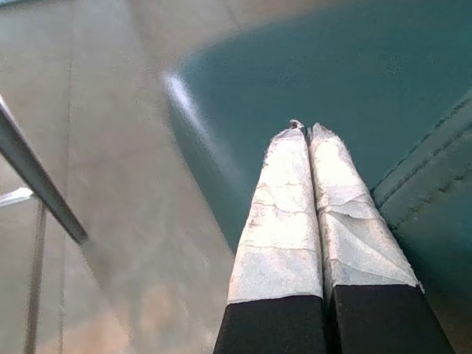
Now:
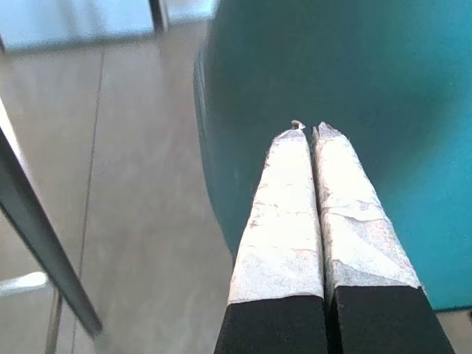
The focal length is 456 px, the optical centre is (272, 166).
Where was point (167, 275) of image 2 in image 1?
[143, 189]
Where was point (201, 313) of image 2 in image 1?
[174, 215]
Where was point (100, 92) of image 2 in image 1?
[71, 39]
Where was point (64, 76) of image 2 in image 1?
[36, 28]
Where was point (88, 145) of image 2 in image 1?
[64, 87]
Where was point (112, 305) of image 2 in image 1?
[95, 218]
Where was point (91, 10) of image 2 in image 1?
out of view
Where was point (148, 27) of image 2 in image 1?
out of view
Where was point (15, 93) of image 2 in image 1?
out of view
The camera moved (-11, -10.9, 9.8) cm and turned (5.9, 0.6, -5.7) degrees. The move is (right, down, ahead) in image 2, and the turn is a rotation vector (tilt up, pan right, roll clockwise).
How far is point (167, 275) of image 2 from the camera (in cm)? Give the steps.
Match in image 1: (143, 189)
Lens distortion: small
Corrected for the turn = (143, 189) rotated by (-5.9, -0.6, 5.7) degrees = (133, 223)
Parallax in y = 223 - 275 = -52 px
Pixels from centre = 223 - 166 = 57 px
Depth = (focal length * move down - pixels from centre * move ahead) / parallax = (456 * (-10.9) - 57 * 9.8) / (-52) = (-4970.4 - 558.6) / (-52) = -5529 / (-52) = 106.3 cm
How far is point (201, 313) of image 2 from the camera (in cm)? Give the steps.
Match in image 1: (174, 215)
Lens distortion: small
Corrected for the turn = (174, 215) rotated by (-5.9, -0.6, 5.7) degrees = (161, 253)
Parallax in y = 253 - 313 = -60 px
Pixels from centre = 253 - 166 = 87 px
Depth = (focal length * move down - pixels from centre * move ahead) / parallax = (456 * (-10.9) - 87 * 9.8) / (-60) = (-4970.4 - 852.6) / (-60) = -5823 / (-60) = 97.0 cm
